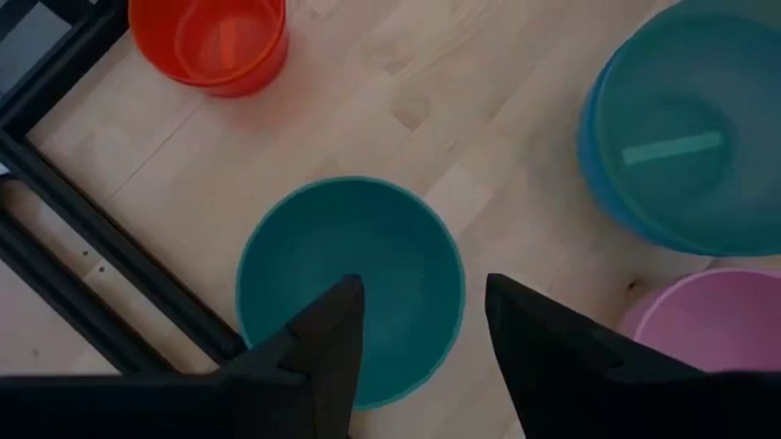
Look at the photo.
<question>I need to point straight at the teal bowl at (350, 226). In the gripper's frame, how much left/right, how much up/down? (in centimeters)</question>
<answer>Left: 4.3 cm / down: 5.0 cm</answer>
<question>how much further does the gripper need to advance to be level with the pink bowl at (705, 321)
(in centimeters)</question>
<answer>16.3 cm</answer>
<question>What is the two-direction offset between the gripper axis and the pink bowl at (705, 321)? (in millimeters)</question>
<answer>Right: 232 mm / down: 119 mm</answer>
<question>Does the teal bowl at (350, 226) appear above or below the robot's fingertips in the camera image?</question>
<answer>Above</answer>
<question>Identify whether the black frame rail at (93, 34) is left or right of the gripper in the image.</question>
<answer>Left</answer>
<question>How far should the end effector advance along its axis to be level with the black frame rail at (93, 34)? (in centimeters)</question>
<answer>27.3 cm</answer>
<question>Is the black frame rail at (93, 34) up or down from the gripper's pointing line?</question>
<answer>Up</answer>
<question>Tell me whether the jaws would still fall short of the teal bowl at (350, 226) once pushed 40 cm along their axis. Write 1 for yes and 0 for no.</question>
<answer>0</answer>
